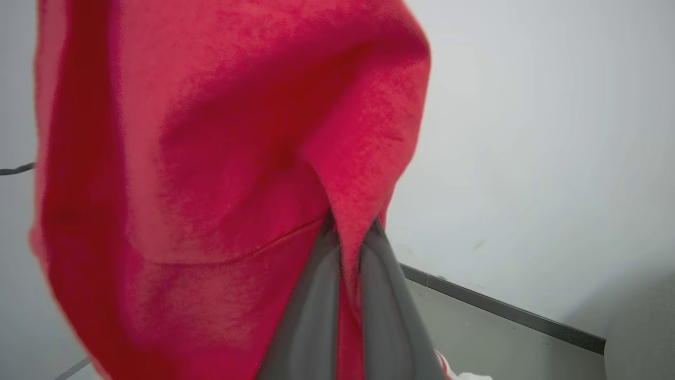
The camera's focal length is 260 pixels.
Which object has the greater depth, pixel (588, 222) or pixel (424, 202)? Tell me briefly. Pixel (424, 202), I'd say.
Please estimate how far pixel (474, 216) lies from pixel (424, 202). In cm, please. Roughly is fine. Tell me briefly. Best guess: 10 centimeters.
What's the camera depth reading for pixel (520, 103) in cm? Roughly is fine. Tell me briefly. Looks like 42 centimeters.
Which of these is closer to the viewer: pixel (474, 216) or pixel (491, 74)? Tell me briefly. Pixel (491, 74) is in front.
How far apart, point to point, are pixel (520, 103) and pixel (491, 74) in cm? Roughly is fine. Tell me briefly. approx 7 centimeters
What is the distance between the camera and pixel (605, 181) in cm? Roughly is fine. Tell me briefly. Somewhere near 39 centimeters.
